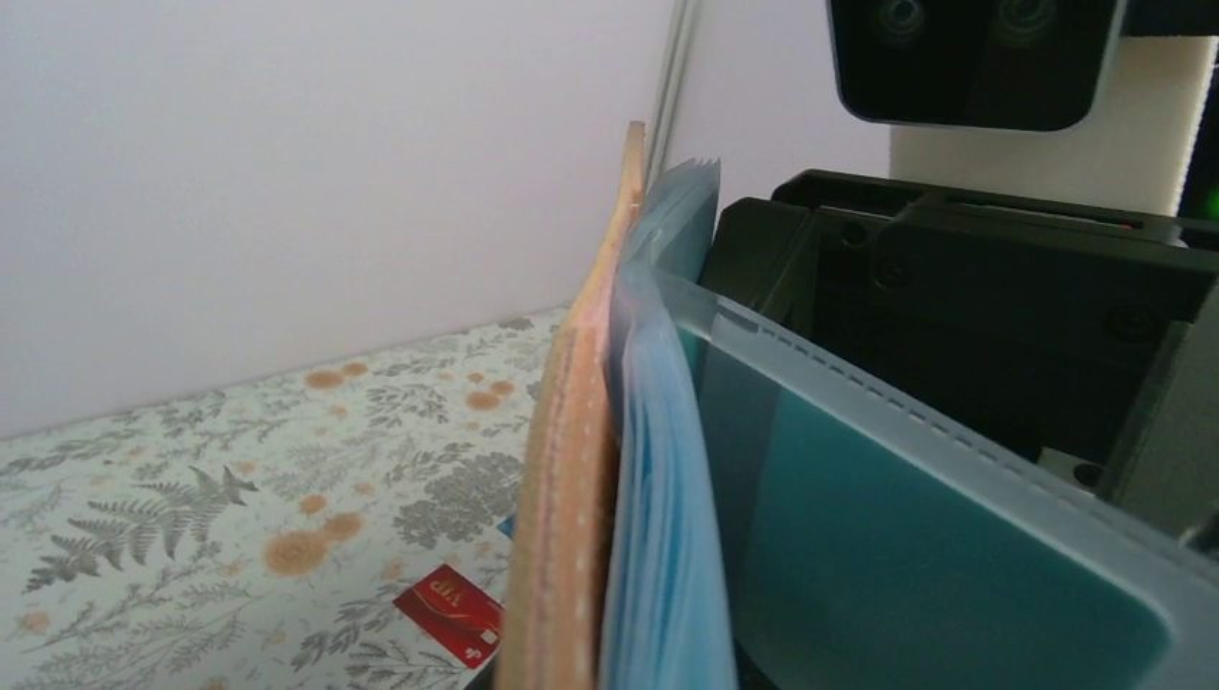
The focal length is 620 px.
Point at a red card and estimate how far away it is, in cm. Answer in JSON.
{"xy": [446, 604], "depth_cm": 47.0}
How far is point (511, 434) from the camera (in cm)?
68.0
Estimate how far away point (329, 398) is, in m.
0.675
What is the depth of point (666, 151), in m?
1.014
